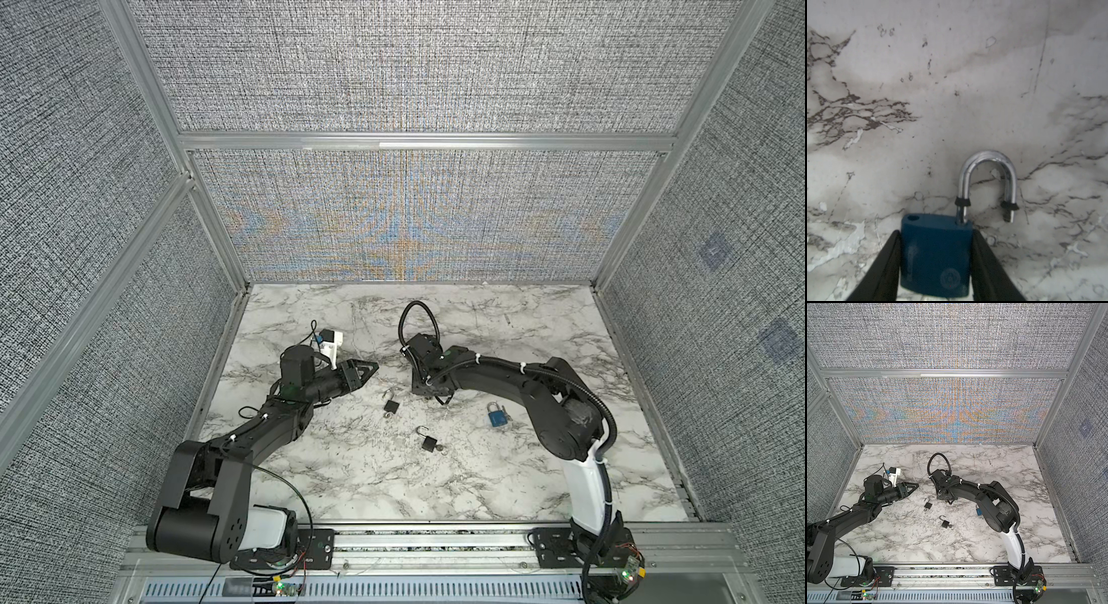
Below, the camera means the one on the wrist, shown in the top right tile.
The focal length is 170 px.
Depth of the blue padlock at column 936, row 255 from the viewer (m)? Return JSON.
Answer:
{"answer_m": 0.084}
